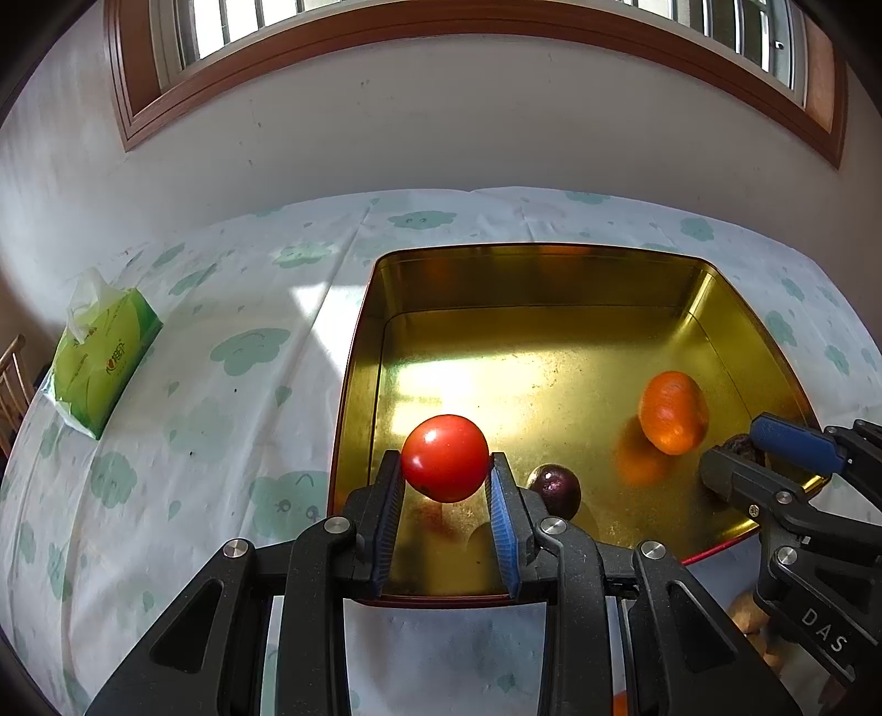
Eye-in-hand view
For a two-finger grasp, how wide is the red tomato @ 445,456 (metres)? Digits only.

0.029

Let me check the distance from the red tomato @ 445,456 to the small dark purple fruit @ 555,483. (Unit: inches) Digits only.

2.0

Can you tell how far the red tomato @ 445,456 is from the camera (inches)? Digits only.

4.1

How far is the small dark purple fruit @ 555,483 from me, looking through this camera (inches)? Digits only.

4.9

